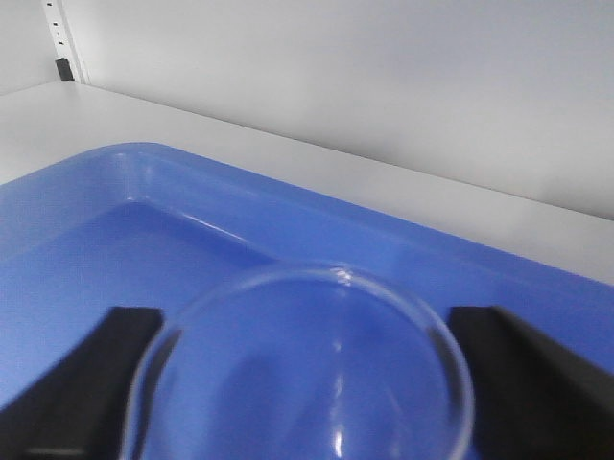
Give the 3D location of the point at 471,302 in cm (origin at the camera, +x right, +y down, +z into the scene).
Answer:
(7.2, 3.8, 20.5)

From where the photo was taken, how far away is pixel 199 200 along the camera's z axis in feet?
0.88

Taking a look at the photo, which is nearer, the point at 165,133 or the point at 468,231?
the point at 468,231

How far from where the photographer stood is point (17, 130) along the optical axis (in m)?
0.44

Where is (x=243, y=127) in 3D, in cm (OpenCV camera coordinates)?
(-5.6, -7.8, 42.5)

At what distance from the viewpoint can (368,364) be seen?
0.15 m

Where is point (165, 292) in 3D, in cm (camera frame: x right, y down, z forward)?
(-6.9, 3.9, 23.6)

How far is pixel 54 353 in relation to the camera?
8.10 inches

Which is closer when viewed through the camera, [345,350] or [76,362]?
[76,362]

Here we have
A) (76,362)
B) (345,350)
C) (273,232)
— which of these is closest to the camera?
(76,362)

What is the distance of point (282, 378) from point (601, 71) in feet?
0.76

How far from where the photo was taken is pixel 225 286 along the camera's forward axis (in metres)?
0.24

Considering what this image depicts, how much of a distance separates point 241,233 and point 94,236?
0.275 ft

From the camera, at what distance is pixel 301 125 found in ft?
1.32

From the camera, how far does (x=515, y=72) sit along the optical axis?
282 mm

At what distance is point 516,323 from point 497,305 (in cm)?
11.2

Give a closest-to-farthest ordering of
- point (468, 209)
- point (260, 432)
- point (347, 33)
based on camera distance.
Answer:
point (260, 432), point (468, 209), point (347, 33)

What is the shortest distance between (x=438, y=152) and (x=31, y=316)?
267 millimetres

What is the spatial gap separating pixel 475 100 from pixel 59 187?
0.841ft

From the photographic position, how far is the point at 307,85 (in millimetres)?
379

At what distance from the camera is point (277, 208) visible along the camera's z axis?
24.3 cm

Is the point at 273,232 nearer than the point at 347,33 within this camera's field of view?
Yes

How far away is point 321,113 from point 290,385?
236 millimetres
